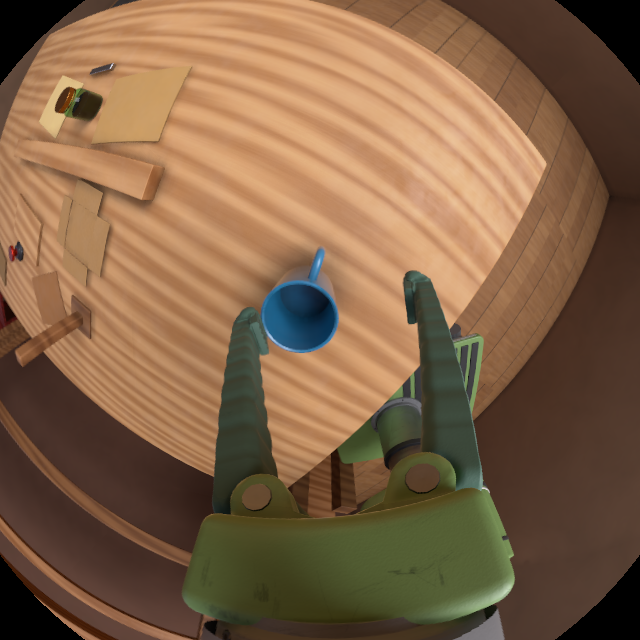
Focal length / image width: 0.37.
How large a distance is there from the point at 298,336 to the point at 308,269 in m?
0.092

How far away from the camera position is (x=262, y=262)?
35.0 centimetres

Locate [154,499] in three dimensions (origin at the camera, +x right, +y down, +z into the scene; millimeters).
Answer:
(-1292, 1402, 1170)

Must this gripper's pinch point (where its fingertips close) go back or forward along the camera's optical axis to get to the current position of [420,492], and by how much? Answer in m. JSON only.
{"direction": "back", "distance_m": 0.189}

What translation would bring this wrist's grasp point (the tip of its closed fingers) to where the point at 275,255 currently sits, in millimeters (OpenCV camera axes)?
(-79, -84, 112)

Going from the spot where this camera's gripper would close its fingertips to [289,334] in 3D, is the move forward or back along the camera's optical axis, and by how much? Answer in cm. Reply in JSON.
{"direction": "forward", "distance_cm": 8.3}

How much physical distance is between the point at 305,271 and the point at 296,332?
84 mm

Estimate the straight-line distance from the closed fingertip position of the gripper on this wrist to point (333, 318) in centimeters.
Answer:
5.9

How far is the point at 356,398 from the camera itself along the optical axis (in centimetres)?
45.1

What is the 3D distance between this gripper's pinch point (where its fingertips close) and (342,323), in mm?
158

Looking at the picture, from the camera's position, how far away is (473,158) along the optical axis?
26.9 centimetres

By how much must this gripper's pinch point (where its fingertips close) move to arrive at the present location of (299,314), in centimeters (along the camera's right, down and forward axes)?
(-4.5, 0.4, 14.3)

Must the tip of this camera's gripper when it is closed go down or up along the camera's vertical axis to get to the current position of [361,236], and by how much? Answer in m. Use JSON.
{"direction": "up", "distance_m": 0.110}

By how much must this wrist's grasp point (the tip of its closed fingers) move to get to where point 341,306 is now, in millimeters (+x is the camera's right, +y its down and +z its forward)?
(22, -9, 143)

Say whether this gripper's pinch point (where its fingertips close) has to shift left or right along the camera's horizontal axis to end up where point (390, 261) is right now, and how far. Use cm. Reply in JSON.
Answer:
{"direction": "right", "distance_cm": 9.5}

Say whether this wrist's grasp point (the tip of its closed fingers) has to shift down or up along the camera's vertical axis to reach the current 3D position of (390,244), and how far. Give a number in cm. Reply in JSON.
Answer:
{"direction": "up", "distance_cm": 10.0}

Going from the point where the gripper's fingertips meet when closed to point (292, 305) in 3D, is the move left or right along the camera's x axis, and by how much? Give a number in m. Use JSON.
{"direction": "left", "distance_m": 0.055}

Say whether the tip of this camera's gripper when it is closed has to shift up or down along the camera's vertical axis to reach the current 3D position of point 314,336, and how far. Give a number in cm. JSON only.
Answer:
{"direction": "down", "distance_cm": 3.4}

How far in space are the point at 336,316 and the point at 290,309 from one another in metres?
0.124

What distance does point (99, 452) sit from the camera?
44.67 inches
